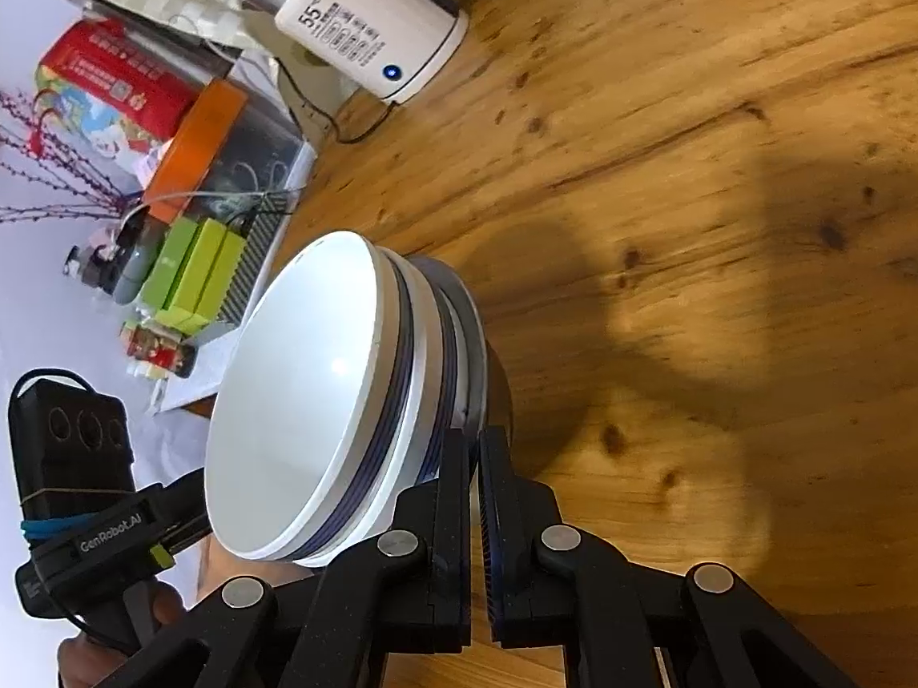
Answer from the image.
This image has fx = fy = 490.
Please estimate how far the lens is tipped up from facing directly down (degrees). 53
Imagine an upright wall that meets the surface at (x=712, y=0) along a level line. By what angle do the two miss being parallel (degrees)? 90
